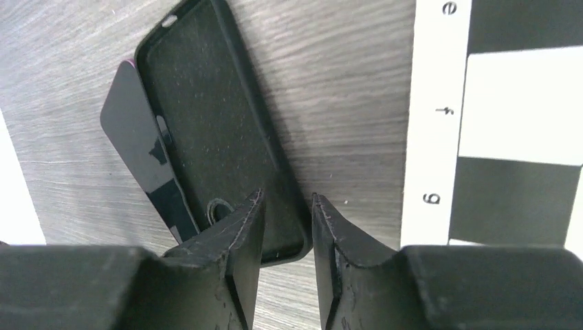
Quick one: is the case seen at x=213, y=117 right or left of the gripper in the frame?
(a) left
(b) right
a
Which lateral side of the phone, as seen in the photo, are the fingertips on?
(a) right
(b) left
a
